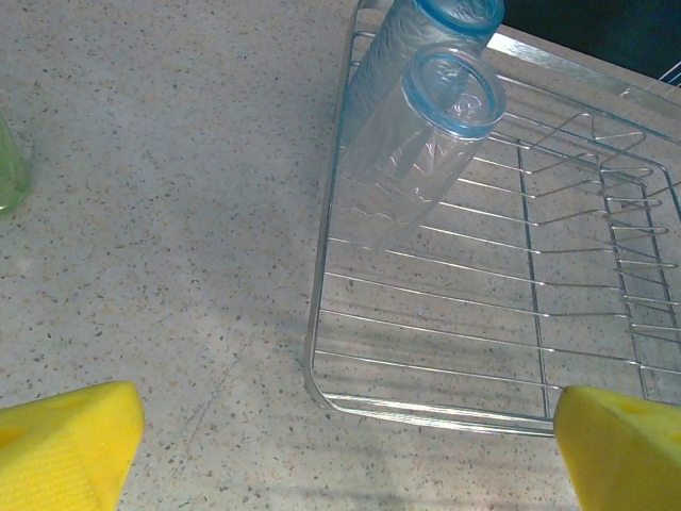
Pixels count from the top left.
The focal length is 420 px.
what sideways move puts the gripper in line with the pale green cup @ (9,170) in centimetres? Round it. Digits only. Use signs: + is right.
-21

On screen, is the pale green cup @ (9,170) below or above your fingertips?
above

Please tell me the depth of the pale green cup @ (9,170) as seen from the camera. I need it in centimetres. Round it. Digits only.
26

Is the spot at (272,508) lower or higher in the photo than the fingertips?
lower

